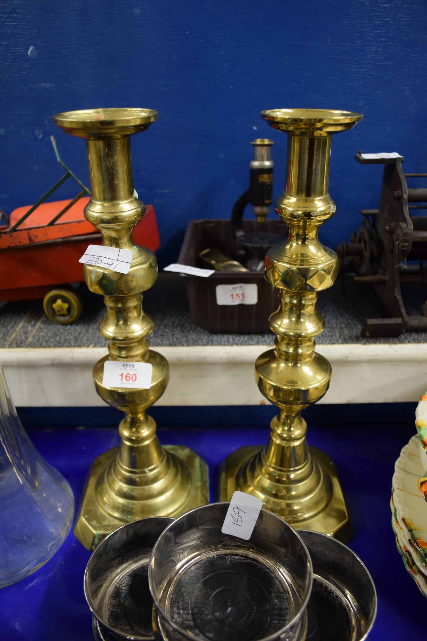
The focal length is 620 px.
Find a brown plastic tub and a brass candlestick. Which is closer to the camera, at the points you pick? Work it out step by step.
Brown plastic tub: pixel (209, 285), depth ~ 51.3 cm
Brass candlestick: pixel (127, 336), depth ~ 41.4 cm
Compare the depths: 41.4 < 51.3
Answer: brass candlestick
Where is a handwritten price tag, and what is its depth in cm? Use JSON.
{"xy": [107, 258], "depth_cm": 38.3}
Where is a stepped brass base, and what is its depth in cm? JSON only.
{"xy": [105, 523], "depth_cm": 46.7}
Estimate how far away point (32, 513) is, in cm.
45.9
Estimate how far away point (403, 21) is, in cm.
53.6
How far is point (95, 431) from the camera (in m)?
0.605
